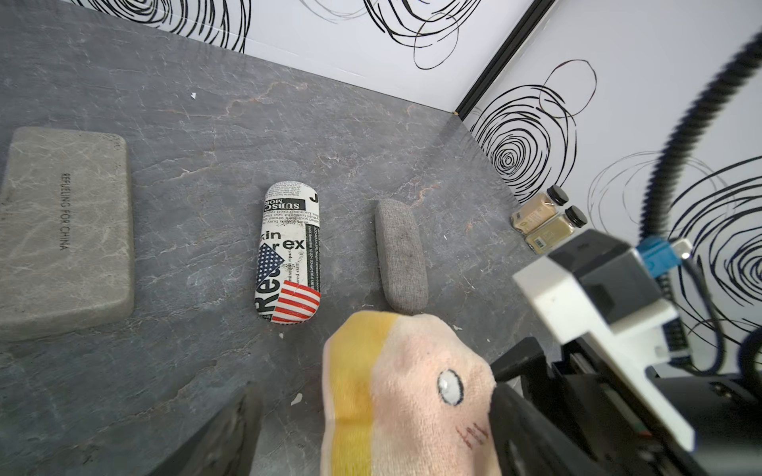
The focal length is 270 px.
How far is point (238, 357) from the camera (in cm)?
22.9
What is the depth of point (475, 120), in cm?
83.1
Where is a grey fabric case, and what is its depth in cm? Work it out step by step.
Position in the image: (401, 254)
Endpoints: (377, 260), (423, 253)
Apparent span = sqrt((423 - 377)^2 + (260 - 253)^2) = 47 px
True span ≈ 6.3 cm
Distance from the camera = focal length * true span / apparent span = 270 * 6.3 / 47 = 36.2 cm
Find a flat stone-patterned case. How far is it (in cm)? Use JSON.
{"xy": [66, 231], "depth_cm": 19.0}
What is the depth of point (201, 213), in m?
0.279
